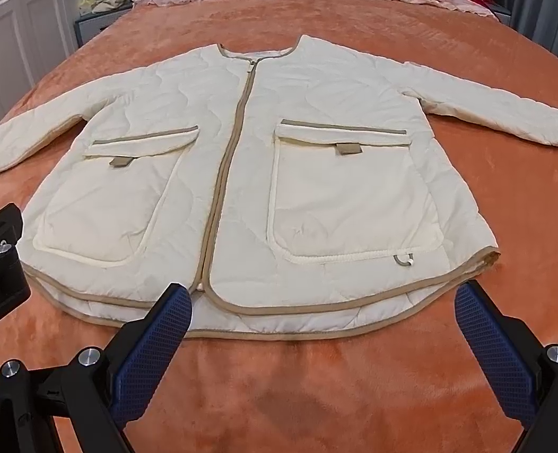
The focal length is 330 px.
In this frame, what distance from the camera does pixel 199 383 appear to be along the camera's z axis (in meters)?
0.197

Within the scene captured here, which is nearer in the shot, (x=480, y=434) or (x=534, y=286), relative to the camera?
(x=480, y=434)

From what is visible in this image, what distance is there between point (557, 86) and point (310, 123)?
775 mm

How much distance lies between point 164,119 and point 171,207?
0.169 m

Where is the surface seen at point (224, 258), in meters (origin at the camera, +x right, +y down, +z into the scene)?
(-0.040, 0.024, 0.238)

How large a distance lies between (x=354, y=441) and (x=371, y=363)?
5.5 cm

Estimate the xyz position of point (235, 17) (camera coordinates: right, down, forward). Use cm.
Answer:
(-15.9, -65.6, 89.0)

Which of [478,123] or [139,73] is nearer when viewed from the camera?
[478,123]

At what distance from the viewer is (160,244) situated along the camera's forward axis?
0.250 m

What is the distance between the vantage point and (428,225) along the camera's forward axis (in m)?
0.244

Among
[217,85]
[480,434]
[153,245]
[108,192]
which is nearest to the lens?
[480,434]

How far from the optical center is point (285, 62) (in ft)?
1.617

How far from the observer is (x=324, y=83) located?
1.399ft

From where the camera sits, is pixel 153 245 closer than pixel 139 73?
Yes

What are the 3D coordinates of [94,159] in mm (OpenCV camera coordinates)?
(-218, -72, 334)

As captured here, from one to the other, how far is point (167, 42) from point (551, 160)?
91.5cm

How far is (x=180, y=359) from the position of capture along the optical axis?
0.207 meters

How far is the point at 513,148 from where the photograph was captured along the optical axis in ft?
1.179

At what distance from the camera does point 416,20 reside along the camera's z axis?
881mm

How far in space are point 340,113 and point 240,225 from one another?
200 millimetres

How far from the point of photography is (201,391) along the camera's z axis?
194 millimetres

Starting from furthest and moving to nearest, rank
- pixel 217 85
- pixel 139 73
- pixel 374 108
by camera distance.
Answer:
pixel 139 73
pixel 217 85
pixel 374 108
